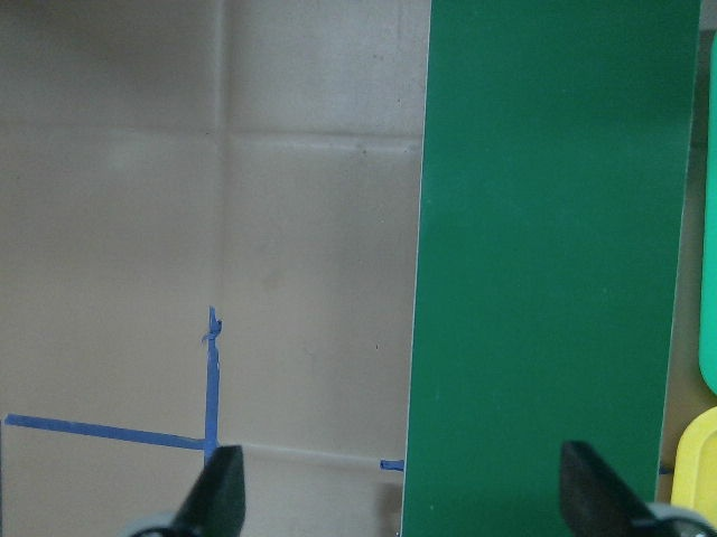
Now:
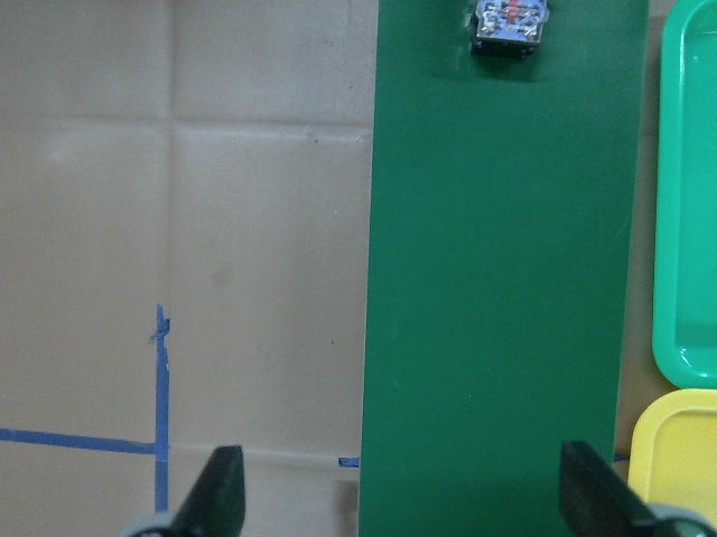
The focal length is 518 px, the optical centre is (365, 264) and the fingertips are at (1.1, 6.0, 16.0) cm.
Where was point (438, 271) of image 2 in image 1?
[485, 278]
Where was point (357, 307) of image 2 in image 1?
[402, 312]
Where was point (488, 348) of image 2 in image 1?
[532, 356]
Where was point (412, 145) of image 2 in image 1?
[462, 155]
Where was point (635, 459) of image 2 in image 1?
[680, 474]
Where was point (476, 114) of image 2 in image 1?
[525, 125]
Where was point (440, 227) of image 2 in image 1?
[488, 235]
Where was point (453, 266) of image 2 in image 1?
[500, 274]
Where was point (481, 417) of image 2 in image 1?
[524, 425]
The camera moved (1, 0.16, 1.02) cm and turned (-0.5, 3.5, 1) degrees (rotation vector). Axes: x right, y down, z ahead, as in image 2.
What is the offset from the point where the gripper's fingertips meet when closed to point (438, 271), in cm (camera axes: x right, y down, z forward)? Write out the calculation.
In image 1: (485, 278)
Lens distortion: small
Corrected for the turn = (485, 278) rotated by (0.5, -3.5, -1) degrees = (452, 272)
Shift in x = 452 - 438 = 14 px
Pixels from centre = 452 - 365 = 87 px
Depth = (focal length * move right - pixels from centre * move ahead) / shift = (518 * 1 - 87 * 1.02) / 14 = (518 - 88.74) / 14 = 429.26 / 14 = 30.7 cm
Right of the camera = (x - centre x) * depth / focal length = (438 - 365) * 30.7 / 518 = 4.3 cm
Down from the camera = (y - centre y) * depth / focal length = (271 - 264) * 30.7 / 518 = 0.4 cm
Offset = (right, down, depth) - fingertips = (4.3, 0.4, 30.7) - (1.1, 6.0, 16.0) = (3.2, -5.6, 14.7) cm
Would closing now pinch that exact spot? no
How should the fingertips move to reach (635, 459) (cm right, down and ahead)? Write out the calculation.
In image 1: (680, 474)
Lens distortion: small
Corrected for the turn = (680, 474) rotated by (0.5, -3.5, -1) degrees = (641, 457)
Shift in x = 641 - 635 = 6 px, too small to triangulate
Depth by eye: about 34.2 cm
Right of the camera = (x - centre x) * depth / focal length = (635 - 365) * 34.2 / 518 = 17.8 cm
Down from the camera = (y - centre y) * depth / focal length = (459 - 264) * 34.2 / 518 = 12.9 cm
Offset = (right, down, depth) - fingertips = (17.8, 12.9, 34.2) - (1.1, 6.0, 16.0) = (16.7, 6.9, 18.2) cm
Would closing now pinch that exact spot? no
